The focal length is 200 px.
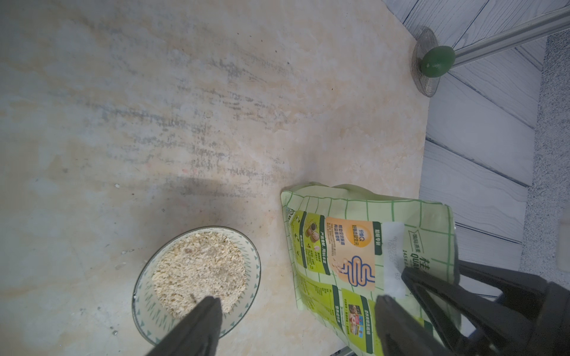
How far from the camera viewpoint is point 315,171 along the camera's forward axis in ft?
1.138

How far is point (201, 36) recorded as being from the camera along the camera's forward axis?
23.0cm

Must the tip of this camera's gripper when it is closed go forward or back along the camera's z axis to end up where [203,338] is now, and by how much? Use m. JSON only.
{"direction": "back", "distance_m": 0.019}

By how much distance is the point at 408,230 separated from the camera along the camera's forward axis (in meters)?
0.174

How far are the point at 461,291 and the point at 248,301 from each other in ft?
0.653

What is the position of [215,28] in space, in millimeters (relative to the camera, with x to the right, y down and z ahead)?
(-90, -179, 238)

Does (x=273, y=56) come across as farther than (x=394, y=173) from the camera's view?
No

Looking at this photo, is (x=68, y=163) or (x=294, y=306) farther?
(x=294, y=306)

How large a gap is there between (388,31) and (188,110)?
1.518 ft

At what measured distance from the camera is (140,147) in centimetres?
20.6

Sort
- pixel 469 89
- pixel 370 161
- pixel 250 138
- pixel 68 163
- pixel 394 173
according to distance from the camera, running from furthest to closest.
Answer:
pixel 469 89 > pixel 394 173 > pixel 370 161 > pixel 250 138 > pixel 68 163

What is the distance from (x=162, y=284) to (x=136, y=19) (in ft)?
0.808

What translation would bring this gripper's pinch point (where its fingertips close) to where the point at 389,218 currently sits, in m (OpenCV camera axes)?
(0.089, -0.025, 0.086)

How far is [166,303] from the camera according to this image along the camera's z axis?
204 millimetres

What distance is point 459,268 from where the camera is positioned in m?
0.166

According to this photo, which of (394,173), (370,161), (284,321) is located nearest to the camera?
(284,321)

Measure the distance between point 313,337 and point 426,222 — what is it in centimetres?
32.2

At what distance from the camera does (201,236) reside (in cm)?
20.4

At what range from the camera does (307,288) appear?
28.1 cm

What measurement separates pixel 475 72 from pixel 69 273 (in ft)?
2.802

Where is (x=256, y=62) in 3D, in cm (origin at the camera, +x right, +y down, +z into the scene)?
(-4.7, -16.1, 27.1)

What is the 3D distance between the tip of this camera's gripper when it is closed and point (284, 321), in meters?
0.283

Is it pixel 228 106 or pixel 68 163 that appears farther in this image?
pixel 228 106

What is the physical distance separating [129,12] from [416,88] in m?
0.604

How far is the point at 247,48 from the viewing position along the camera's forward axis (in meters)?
0.262

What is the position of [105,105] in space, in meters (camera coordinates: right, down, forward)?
(-0.176, -0.074, 0.188)

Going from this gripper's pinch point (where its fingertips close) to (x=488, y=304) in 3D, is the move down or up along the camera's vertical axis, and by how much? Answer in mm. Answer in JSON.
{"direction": "down", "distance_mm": 23}
